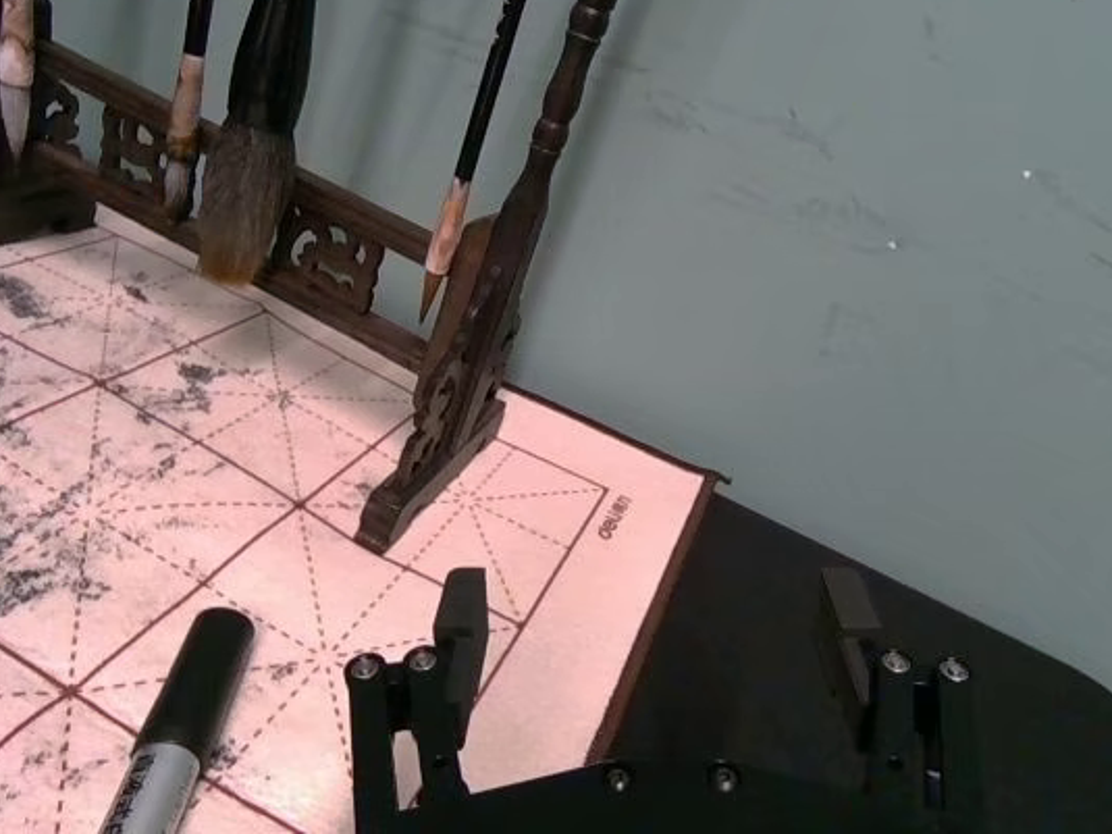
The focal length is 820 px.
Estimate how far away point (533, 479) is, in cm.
38.6
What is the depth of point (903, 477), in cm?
41.5
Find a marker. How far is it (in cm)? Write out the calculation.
Location: (183, 728)
Edge pixels: (150, 714), (214, 742)
Size in the image = sqrt((214 - 150)^2 + (742 - 714)^2) = 70 px
Physical size ≈ 1.9 cm
Distance = focal length * physical size / size in the image = 820 * 1.9 / 70 = 22.3 cm
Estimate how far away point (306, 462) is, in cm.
34.2
